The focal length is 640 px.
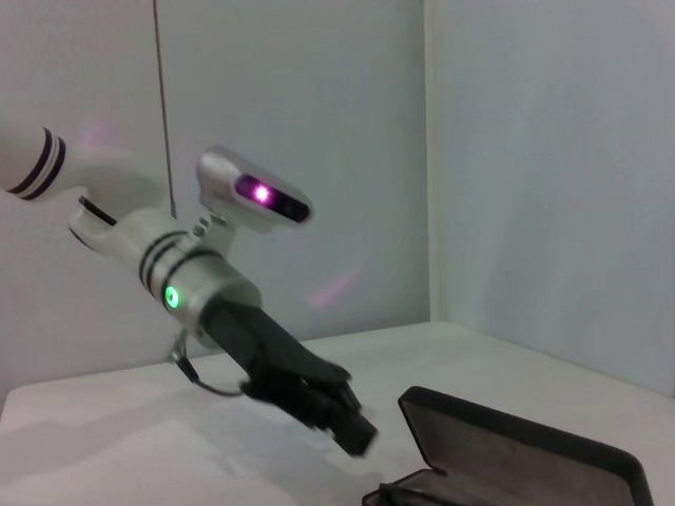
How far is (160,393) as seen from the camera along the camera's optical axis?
714mm

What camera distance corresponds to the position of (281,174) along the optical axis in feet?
2.849

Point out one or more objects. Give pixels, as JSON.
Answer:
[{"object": "case lid", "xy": [517, 454]}]

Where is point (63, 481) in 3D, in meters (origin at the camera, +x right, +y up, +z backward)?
(-0.225, -0.182, -0.517)

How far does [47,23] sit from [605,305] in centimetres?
69.4

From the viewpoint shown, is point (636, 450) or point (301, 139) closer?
point (636, 450)

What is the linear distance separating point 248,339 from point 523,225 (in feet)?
1.619

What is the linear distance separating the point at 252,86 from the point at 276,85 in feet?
0.111

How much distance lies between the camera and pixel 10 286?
738 millimetres

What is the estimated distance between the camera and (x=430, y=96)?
0.961 metres

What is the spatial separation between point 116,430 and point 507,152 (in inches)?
22.24

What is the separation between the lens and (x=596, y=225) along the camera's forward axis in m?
0.711

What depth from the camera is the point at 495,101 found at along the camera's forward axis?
0.838m

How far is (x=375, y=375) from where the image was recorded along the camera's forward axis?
756mm

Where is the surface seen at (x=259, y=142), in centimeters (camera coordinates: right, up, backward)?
(-11.3, 14.9, -85.0)

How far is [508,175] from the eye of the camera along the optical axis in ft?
2.725

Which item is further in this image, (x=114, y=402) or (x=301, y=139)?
(x=301, y=139)

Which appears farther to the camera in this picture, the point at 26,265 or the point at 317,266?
the point at 317,266
